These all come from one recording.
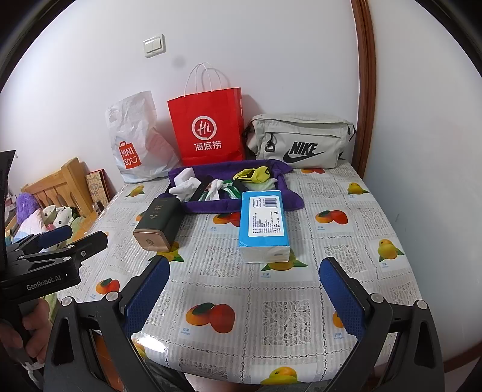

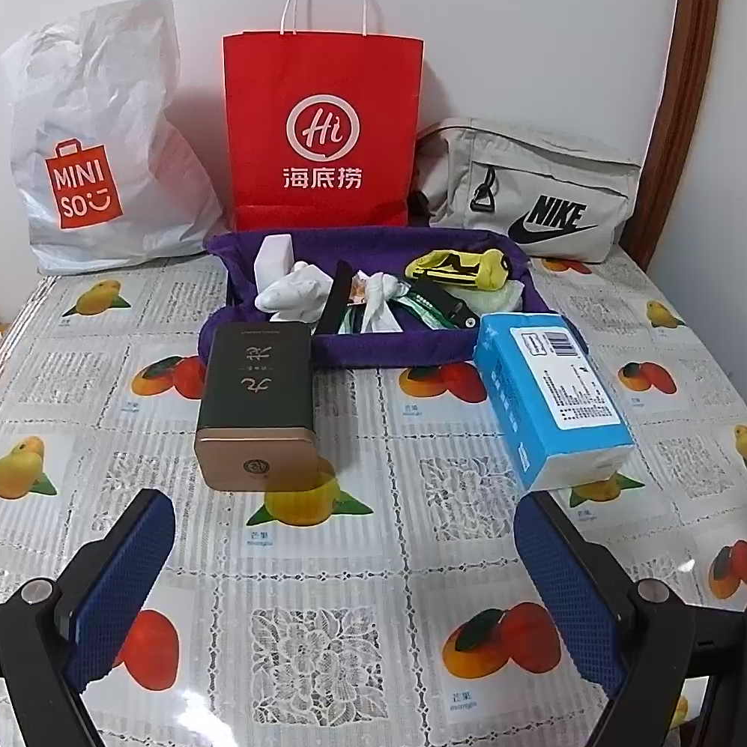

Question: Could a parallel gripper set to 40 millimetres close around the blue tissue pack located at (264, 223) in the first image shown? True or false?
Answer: false

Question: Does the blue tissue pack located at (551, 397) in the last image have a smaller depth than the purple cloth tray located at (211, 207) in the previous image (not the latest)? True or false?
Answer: true

